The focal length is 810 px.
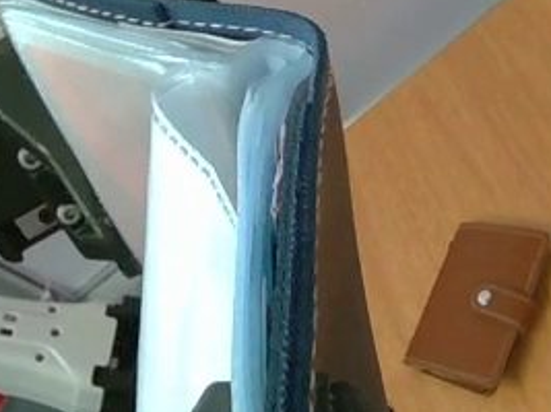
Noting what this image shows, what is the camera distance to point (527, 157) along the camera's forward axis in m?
0.572

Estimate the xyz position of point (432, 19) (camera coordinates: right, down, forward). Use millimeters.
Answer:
(148, -177, 756)

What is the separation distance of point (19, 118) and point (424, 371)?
1.275ft

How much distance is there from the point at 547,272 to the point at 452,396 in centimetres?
9.8

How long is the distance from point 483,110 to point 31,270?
1.706ft

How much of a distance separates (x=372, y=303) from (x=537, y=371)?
0.493 feet

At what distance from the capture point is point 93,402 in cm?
51.4

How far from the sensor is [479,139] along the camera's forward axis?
614 millimetres

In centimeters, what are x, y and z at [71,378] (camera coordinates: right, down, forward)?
(-12.5, 10.5, 50.6)

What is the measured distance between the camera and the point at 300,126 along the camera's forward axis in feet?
0.311

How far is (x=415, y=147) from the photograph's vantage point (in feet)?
2.172

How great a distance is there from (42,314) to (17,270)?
383 mm

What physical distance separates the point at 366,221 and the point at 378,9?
0.213 meters

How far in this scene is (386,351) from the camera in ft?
1.897

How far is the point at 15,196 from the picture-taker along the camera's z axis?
0.848 feet

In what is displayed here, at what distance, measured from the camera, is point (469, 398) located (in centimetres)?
51.2

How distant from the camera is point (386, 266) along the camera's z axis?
61.8cm

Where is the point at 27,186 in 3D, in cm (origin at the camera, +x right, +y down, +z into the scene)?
(-7.8, -0.6, 25.6)
